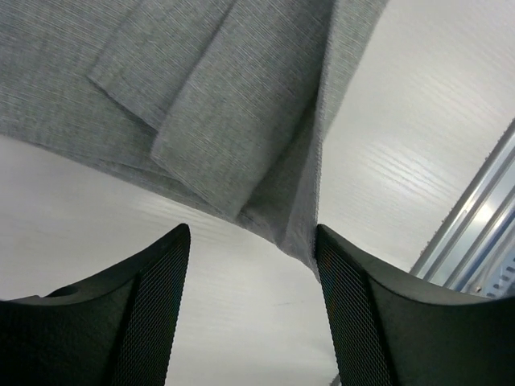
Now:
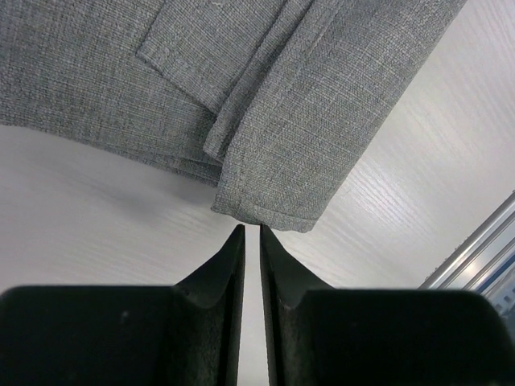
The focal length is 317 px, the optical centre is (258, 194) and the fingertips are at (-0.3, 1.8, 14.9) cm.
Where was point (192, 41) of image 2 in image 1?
[133, 69]
